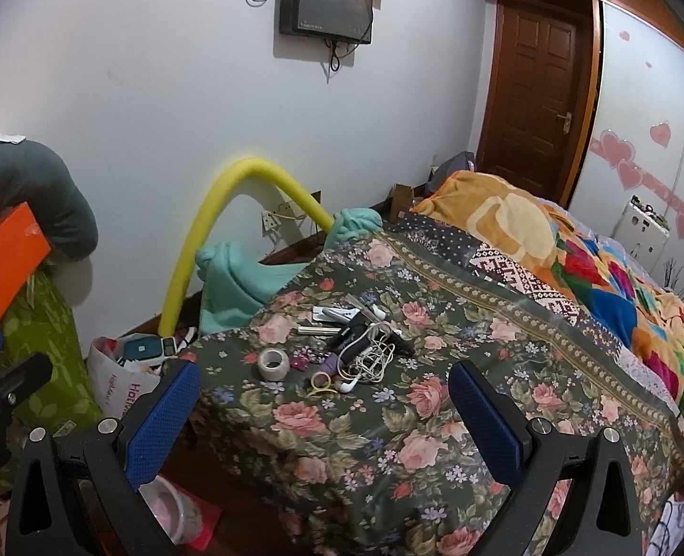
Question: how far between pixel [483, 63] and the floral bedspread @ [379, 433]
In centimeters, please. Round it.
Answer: 296 cm.

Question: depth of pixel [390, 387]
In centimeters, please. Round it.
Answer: 34 cm.

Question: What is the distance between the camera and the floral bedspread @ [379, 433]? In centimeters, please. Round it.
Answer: 28 cm.

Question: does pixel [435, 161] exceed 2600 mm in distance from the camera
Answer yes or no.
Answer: No.

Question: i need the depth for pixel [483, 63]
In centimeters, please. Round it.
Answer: 190 cm.

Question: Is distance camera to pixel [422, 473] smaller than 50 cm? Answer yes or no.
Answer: Yes.

